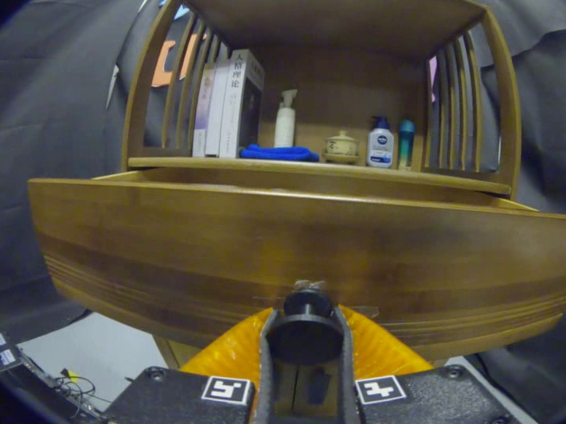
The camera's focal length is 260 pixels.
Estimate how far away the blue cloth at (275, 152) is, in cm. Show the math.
Physical span ≈ 14.5 cm
Endpoints: (242, 150), (316, 155)
Apparent span = sqrt((316 - 242)^2 + (155 - 150)^2) = 74 px
Distance from the camera = focal length * physical span / apparent span = 260 * 14.5 / 74 = 50.9 cm
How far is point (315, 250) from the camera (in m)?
0.132
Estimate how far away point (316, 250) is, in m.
0.132
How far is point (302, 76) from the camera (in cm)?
56.9
